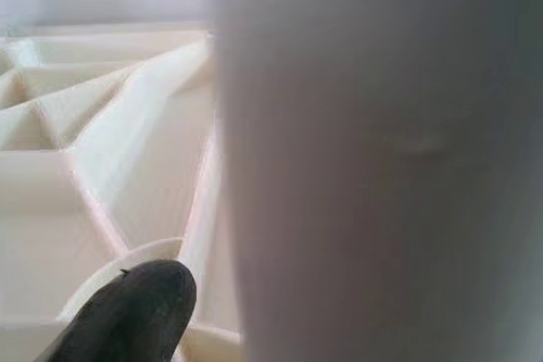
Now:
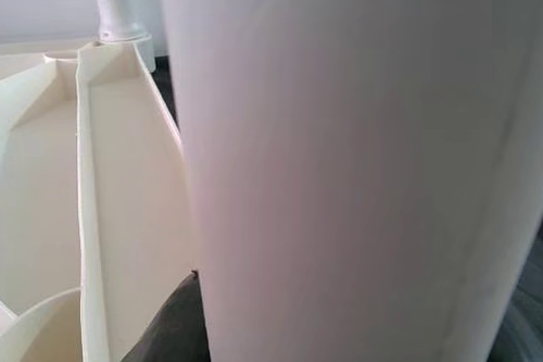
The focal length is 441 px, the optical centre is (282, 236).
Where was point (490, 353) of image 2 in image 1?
on the gripper
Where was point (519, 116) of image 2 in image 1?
out of view
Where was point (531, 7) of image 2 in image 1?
out of view
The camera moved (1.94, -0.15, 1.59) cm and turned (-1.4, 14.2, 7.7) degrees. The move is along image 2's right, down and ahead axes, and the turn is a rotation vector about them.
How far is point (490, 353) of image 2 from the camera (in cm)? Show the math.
Same point in image 1: it moves with the camera, so can't triangulate
Depth ≈ 6.0 cm
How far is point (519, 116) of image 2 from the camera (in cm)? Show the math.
Same point in image 1: out of view, so can't triangulate
Depth ≈ 4.7 cm
